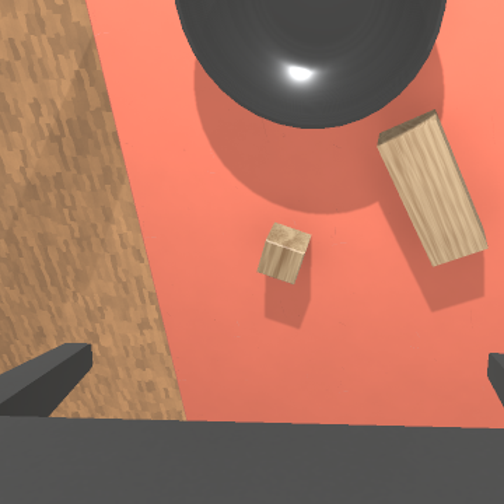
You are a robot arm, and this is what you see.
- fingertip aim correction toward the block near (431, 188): 0.08 m right, 0.02 m up
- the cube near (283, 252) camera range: 0.45 m
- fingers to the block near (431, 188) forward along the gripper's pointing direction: 0.28 m
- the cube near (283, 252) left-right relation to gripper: left
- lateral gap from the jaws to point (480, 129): 0.12 m right
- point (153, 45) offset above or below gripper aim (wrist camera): 0.12 m up
